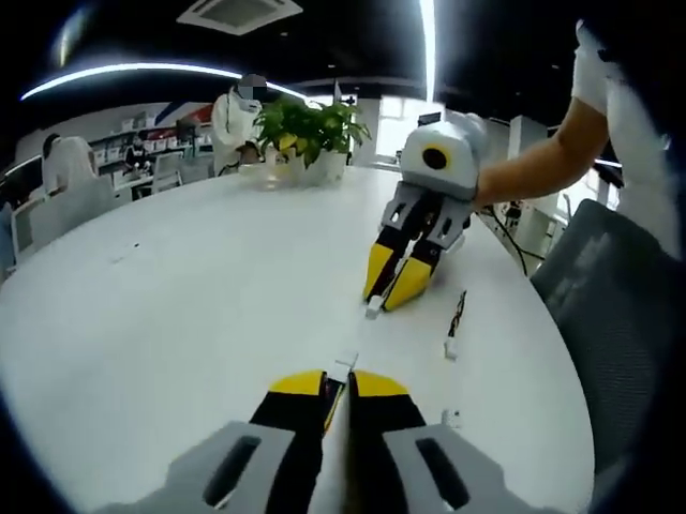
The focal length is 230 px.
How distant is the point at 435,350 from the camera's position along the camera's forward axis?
14.9cm

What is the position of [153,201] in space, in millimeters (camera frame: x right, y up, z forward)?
(-633, 221, 552)

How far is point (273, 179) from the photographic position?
691 millimetres

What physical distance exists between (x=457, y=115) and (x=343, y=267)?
20.5 centimetres

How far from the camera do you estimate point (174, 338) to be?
132 mm

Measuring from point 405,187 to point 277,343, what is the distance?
7.49 inches

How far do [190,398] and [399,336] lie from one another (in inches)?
5.95

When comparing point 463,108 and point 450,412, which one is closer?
point 450,412

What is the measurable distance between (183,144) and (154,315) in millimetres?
5391

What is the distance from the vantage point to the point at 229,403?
0.331ft

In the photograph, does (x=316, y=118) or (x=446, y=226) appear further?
(x=316, y=118)

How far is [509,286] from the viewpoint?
0.237 meters

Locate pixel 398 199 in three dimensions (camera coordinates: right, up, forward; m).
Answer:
(0.059, 0.068, 0.217)

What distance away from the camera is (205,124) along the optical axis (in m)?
4.079

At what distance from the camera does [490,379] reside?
0.397 ft

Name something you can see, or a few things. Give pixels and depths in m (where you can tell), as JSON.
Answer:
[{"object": "white table", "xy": [193, 312], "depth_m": 0.161}, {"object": "grey mesh chair", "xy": [606, 290]}, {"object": "potted plant", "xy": [312, 129], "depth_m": 0.581}, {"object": "small white JST connector", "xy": [344, 365], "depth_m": 0.131}]

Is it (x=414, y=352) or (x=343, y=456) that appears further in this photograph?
(x=414, y=352)

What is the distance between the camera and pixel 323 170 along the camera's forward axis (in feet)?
2.189
